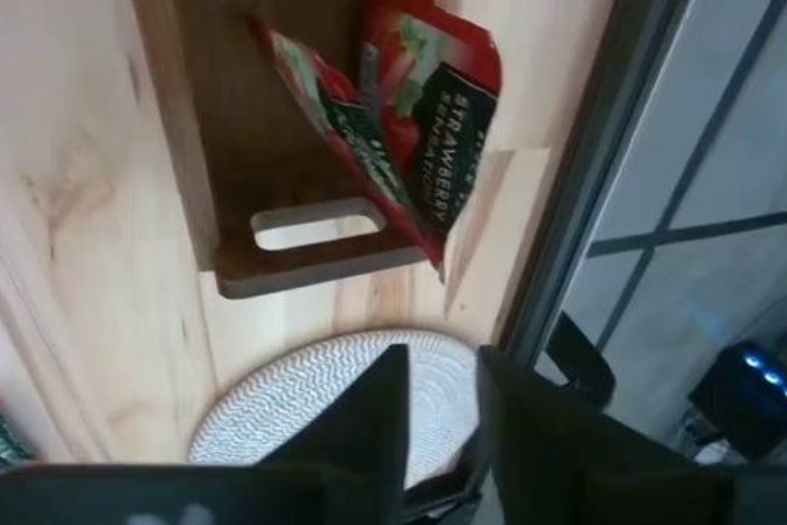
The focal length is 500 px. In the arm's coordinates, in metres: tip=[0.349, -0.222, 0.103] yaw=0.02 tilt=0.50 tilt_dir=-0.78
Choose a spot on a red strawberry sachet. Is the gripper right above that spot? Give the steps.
Red strawberry sachet: pixel (402, 127)
Spot straight below the gripper: (319, 145)
Offset right in the picture ≈ 0.014 m
Offset up in the picture ≈ 0.027 m
Picture right, in the arm's axes = (cos(yaw), sin(yaw)) = (cos(0.02), sin(0.02)) = (1.000, 0.020)
Picture up, in the arm's axes = (-sin(yaw), cos(yaw)) = (-0.020, 1.000)
Move = offset right · picture right + offset up · picture up = 0.014 · (1.000, 0.020) + 0.027 · (-0.020, 1.000) = (0.013, 0.027) m
Target = tip + move = (0.349, -0.222) + (0.013, 0.027) = (0.362, -0.195) m
Length of the move = √(0.013² + 0.027²) = 0.030 m
Lined up (within 0.02 m)? 0.030 ≥ 0.02, so no
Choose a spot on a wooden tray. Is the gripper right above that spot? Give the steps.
Wooden tray: pixel (258, 165)
Spot straight below the gripper: (319, 145)
Offset right in the picture ≈ -0.024 m
Offset up in the picture ≈ -0.004 m
Picture right, in the arm's axes = (cos(yaw), sin(yaw)) = (cos(0.02), sin(0.02)) = (1.000, 0.020)
Picture up, in the arm's axes = (-sin(yaw), cos(yaw)) = (-0.020, 1.000)
Move = offset right · picture right + offset up · picture up = -0.024 · (1.000, 0.020) + (-0.004) · (-0.020, 1.000) = (-0.024, -0.004) m
Target = tip + move = (0.349, -0.222) + (-0.024, -0.004) = (0.325, -0.226) m
Length of the move = √((-0.024)² + (-0.004)²) = 0.024 m
Lined up (within 0.02 m)? 0.024 ≥ 0.02, so no
